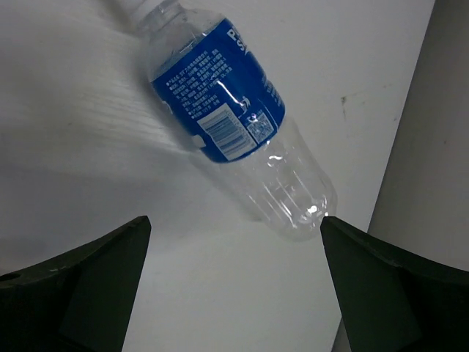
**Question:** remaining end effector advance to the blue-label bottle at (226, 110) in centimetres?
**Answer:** Approx. 5.0 cm.

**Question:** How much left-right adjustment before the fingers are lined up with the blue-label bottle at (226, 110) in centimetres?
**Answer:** Left by 0.4 cm.

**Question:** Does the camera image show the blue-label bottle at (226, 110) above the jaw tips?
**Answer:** Yes.

